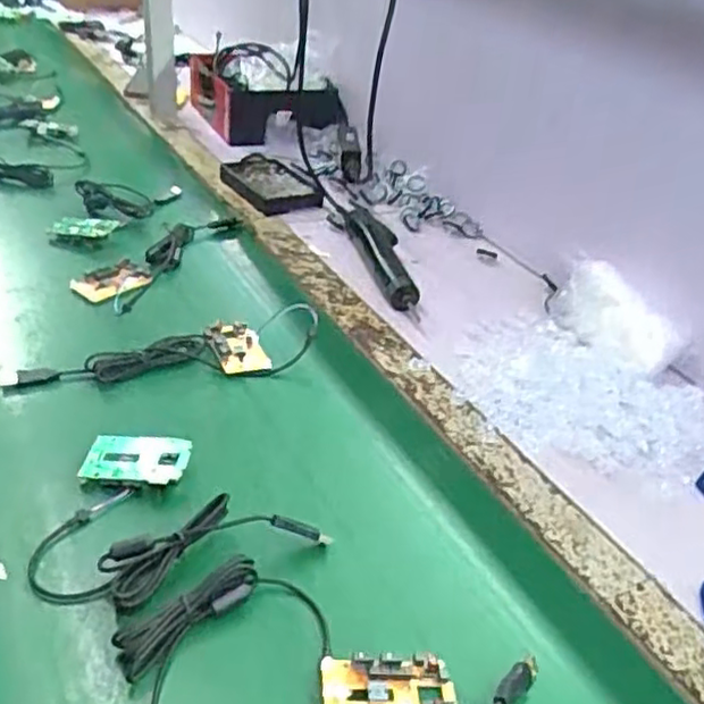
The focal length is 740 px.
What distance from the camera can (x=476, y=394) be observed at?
2.304 ft

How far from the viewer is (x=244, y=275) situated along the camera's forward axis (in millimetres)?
875

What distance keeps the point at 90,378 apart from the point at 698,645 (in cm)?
52.6

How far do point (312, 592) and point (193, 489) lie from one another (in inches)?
5.03

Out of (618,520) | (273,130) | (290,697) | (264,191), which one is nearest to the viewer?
(290,697)

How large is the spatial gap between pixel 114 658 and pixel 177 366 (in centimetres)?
30.6

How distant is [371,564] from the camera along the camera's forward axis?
1.750 feet

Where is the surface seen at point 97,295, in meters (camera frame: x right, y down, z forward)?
(-0.277, -0.061, 0.809)

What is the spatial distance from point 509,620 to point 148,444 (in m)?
0.30

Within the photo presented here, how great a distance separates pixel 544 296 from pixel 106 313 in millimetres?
497

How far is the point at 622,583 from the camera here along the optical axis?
53.1 cm

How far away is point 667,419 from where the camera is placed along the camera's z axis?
0.69 metres

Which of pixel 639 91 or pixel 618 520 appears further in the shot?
pixel 639 91

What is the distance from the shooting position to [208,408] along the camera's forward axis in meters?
0.66

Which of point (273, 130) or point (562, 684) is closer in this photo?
point (562, 684)

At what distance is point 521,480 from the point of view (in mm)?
612

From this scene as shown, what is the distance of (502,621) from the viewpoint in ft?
1.61

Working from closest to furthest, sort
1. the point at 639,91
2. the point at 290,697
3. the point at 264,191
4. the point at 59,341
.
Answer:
1. the point at 290,697
2. the point at 59,341
3. the point at 264,191
4. the point at 639,91

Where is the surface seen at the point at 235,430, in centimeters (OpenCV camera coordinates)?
(-10.0, 6.8, 64.0)

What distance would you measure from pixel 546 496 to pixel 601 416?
0.421 ft

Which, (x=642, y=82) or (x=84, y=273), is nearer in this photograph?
(x=84, y=273)

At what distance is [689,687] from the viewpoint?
0.47 meters

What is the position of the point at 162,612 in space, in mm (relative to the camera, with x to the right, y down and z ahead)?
(-118, 162, 463)
